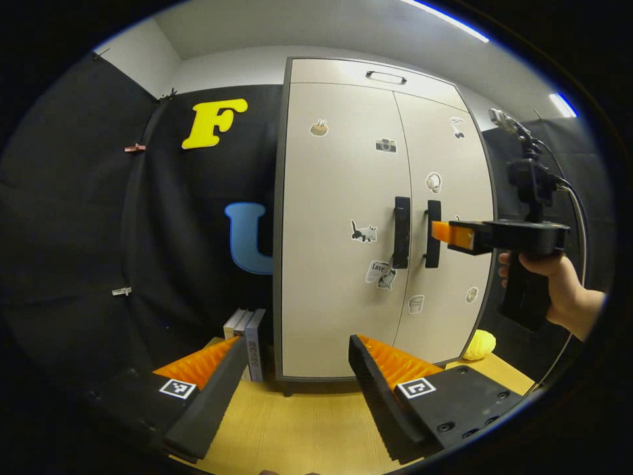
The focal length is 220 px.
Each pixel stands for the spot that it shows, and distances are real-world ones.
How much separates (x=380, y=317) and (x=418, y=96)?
62.2cm

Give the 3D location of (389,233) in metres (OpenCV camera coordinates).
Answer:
(0.142, -0.010, 0.394)

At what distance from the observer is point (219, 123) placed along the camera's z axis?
737 mm

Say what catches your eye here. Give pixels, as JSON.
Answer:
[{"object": "yellowish wood-grain floor", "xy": [299, 428]}]

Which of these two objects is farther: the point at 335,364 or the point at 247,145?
the point at 247,145

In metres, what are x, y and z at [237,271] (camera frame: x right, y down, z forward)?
(-0.314, 0.154, 0.784)

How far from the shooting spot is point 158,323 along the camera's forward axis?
70.6 centimetres

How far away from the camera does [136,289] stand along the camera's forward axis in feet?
2.155

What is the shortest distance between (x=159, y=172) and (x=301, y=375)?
3.291ft

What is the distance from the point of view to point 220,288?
777 mm

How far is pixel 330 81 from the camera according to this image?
37.7cm

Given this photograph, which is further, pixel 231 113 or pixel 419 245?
pixel 231 113

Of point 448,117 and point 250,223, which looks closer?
point 448,117

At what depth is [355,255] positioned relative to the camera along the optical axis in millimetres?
395

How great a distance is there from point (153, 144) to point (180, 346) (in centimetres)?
112.2

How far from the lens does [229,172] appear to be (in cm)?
76.1

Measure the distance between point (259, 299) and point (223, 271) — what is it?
19.5 centimetres

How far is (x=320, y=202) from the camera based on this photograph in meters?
0.388
